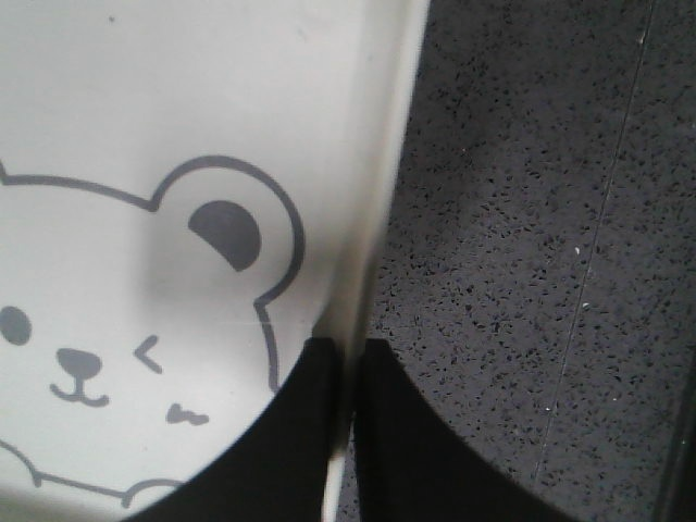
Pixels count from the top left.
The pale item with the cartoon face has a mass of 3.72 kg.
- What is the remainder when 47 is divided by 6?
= 5
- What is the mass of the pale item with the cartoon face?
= Its mass is 3.72 kg.
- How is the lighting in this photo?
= Dim and a little uneven
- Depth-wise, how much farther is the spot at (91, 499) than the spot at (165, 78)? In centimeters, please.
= 3.0
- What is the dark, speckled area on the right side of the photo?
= It is a dark surface covered in small specks, with a thin pale line running along it.
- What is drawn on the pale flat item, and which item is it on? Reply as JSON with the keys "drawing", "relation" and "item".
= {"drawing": "cartoon animal face", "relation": "on", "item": "pale flat item"}
